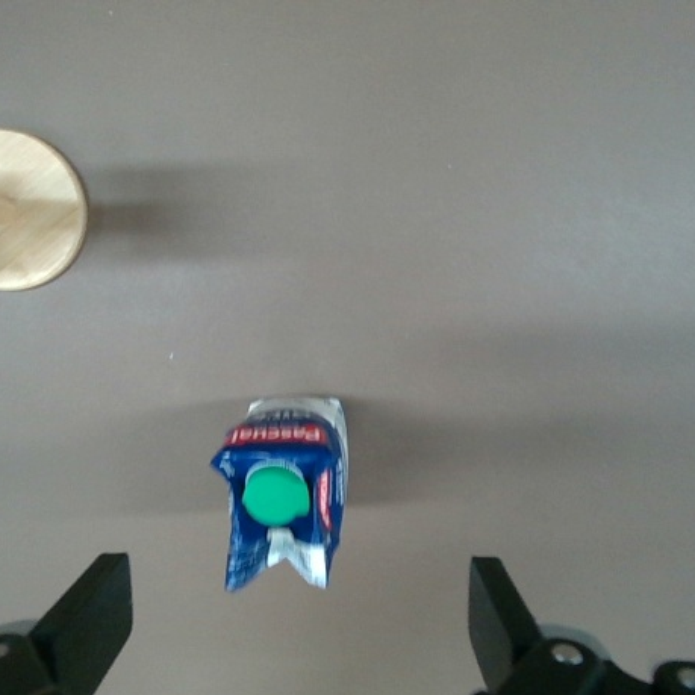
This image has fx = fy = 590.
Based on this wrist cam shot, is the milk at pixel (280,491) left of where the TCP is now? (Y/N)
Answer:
Y
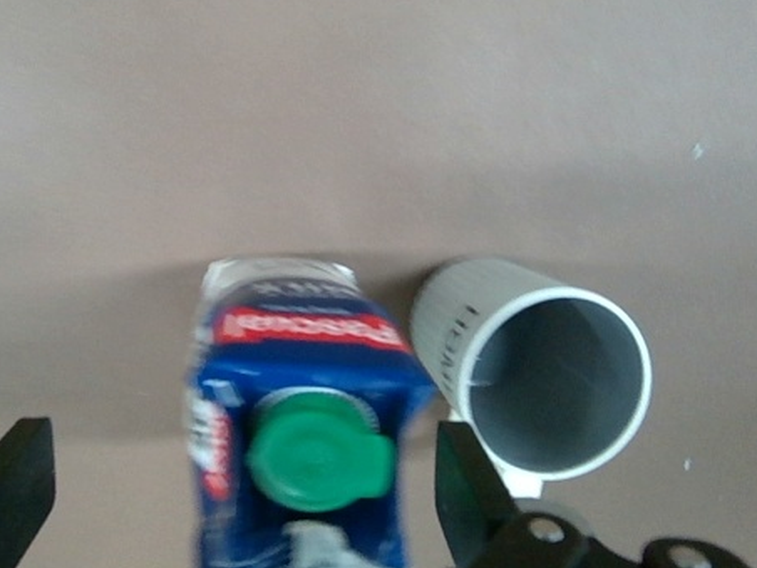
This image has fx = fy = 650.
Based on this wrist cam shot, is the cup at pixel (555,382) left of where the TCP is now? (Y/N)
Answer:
N
